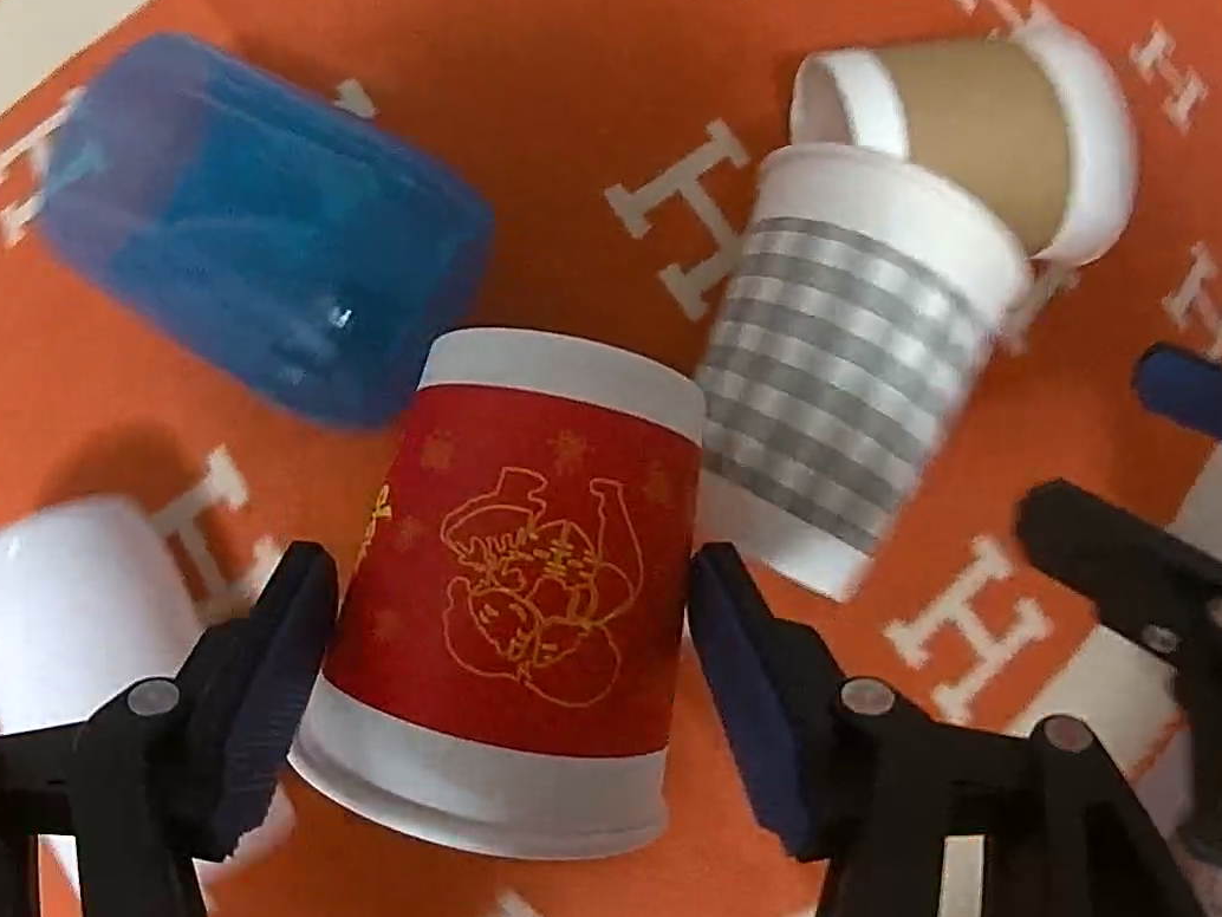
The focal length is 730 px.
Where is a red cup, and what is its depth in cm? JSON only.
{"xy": [520, 609], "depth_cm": 10.4}
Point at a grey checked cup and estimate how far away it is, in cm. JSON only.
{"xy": [852, 372], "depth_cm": 13.6}
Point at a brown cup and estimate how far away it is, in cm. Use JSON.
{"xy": [983, 136], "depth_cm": 15.0}
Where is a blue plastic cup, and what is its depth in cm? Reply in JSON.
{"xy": [260, 232], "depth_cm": 15.2}
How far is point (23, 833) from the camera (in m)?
0.061
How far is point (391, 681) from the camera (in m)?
0.103
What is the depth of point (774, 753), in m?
0.076
